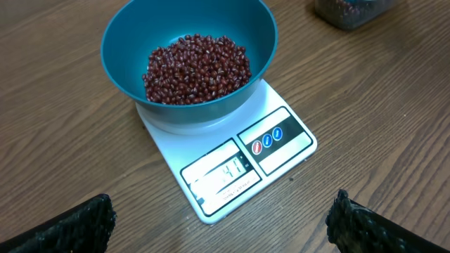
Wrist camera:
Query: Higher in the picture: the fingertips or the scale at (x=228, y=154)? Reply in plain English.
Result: In the picture, the scale at (x=228, y=154) appears higher than the fingertips.
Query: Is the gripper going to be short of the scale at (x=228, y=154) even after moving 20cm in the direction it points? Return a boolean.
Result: False
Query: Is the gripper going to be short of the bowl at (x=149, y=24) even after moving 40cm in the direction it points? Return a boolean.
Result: False
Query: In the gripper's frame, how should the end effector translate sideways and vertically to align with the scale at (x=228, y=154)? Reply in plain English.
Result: The in-plane displacement from the gripper axis to the scale at (x=228, y=154) amounts to 0.4cm to the right and 6.2cm down.
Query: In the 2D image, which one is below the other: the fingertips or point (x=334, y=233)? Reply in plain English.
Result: Point (x=334, y=233) appears below the fingertips in the 2D image.
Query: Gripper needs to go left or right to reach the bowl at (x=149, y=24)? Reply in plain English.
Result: For alignment with the bowl at (x=149, y=24), the direction of travel is left.
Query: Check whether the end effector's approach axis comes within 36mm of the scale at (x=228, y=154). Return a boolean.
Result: False
